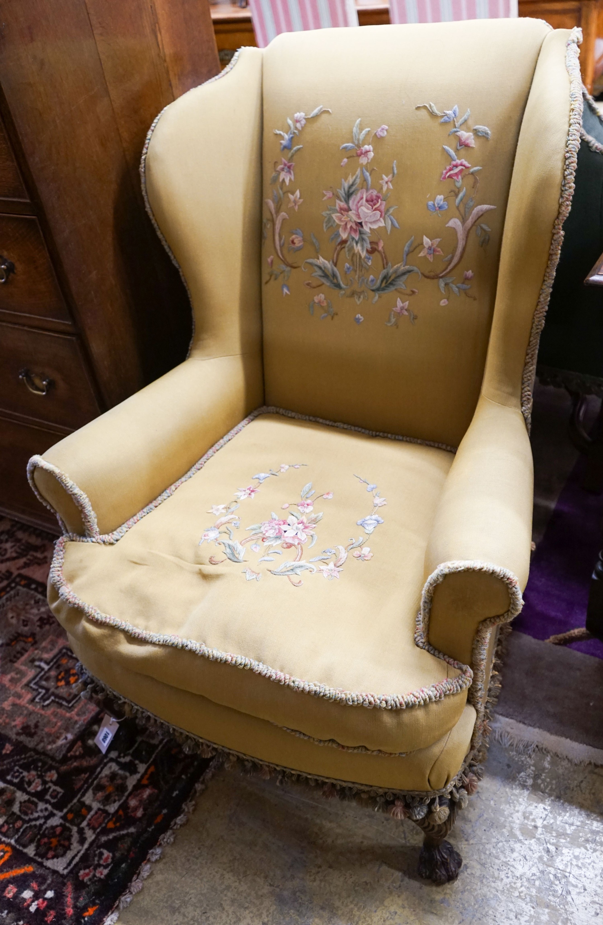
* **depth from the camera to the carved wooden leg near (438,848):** 1.34 m
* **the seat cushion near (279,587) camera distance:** 1.30 m
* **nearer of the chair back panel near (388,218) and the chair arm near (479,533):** the chair arm
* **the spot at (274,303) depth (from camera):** 1.64 m
